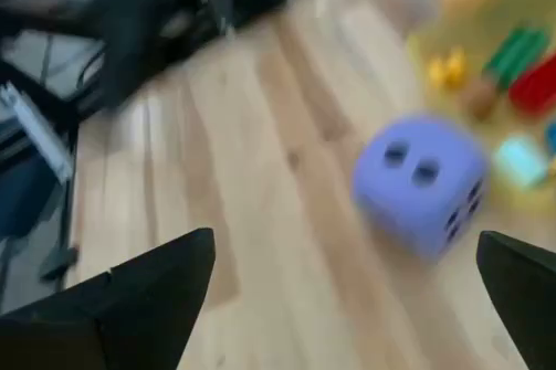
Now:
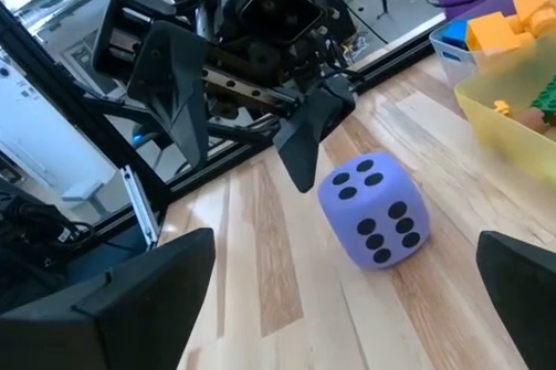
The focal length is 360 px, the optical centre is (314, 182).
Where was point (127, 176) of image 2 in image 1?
[12, 98]
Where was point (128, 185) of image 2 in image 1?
[17, 109]
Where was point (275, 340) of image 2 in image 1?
[218, 319]
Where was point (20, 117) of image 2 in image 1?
out of view
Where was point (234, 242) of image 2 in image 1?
[162, 190]
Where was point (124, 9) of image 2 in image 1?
moved
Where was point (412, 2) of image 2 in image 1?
out of view
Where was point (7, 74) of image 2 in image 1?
out of view
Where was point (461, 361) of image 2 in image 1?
[383, 356]
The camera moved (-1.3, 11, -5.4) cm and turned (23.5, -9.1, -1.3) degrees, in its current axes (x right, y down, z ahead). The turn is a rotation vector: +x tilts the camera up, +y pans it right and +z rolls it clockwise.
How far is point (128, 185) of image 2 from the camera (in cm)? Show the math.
Same point in image 1: (17, 109)
Lens distortion: small
Without the rotation = (17, 109) rotated by (-23.5, 9.1, 1.3) degrees = (103, 253)
Disparity in y = 253 − 185 = 68 px
Pixels from centre = 253 − 182 = 71 px
Depth = (focal length × move down − pixels from centre × move ahead) ÷ disparity = (360 × 11 − 71 × (-5.4)) ÷ 68 = (3960 − (-383.4)) ÷ 68 = 4343.4 ÷ 68 = 63.9 cm
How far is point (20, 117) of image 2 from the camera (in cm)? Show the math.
Same point in image 1: out of view, so can't triangulate
Depth by eye ≈ 305.5 cm
